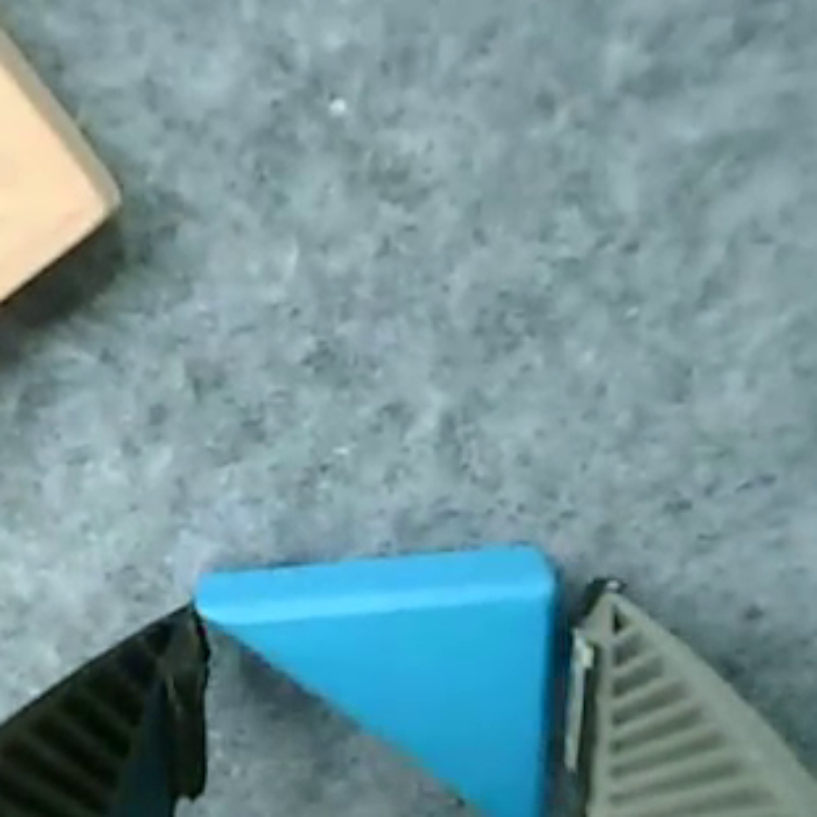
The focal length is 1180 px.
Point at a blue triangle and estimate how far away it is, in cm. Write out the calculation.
Position in the image: (424, 650)
Endpoints: (360, 722), (477, 550)
Apparent size = √((477 - 360)² + (722 - 550)²) = 208 px
Physical size ≈ 2.1 cm
Distance = focal length × physical size / apparent size = 1180 × 2.1 / 208 = 11.9 cm
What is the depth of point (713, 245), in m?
0.107
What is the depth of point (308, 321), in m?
0.111
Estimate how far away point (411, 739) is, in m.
0.120
